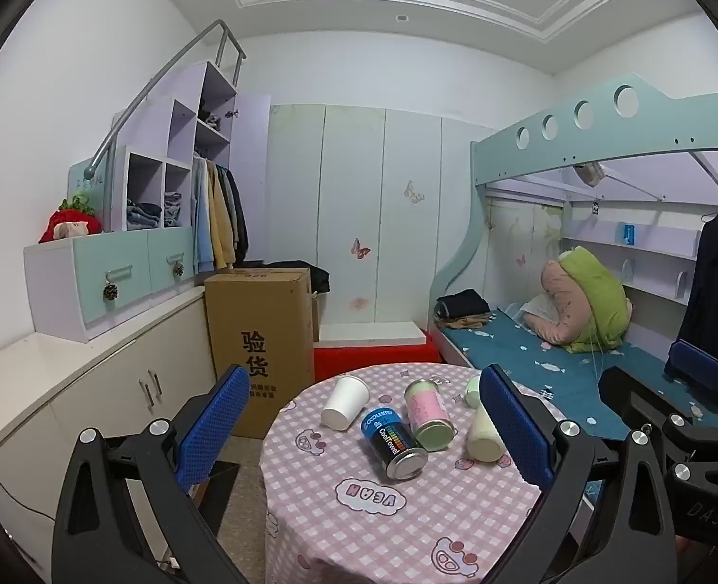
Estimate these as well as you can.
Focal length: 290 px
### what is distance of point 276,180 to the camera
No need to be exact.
Approx. 169 centimetres.

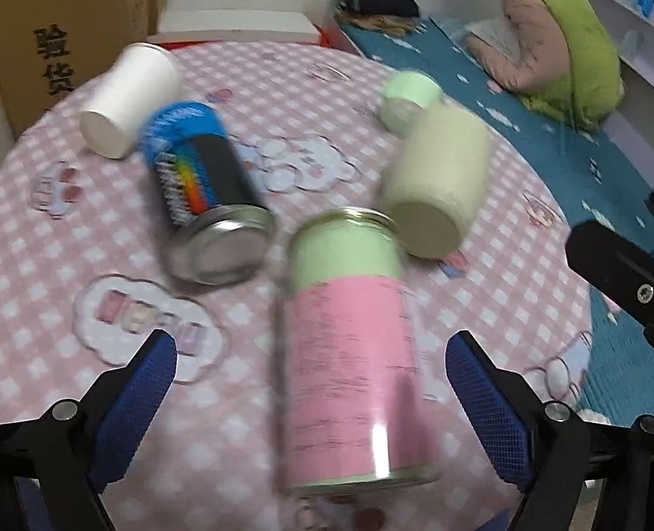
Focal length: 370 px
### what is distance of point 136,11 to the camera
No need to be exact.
Approx. 77 centimetres.

